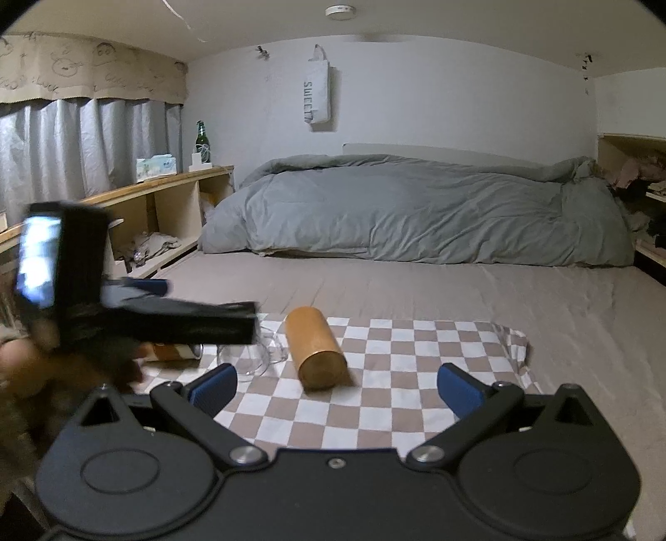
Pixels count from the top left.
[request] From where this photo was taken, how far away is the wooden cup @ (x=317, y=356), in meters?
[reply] 0.39 m or so.
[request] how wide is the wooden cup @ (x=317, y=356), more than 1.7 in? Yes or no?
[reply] yes
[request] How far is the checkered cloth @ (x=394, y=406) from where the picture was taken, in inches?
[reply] Close to 15 in.
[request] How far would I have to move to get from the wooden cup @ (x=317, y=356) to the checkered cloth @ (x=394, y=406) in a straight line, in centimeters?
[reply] Somewhere around 12 cm.
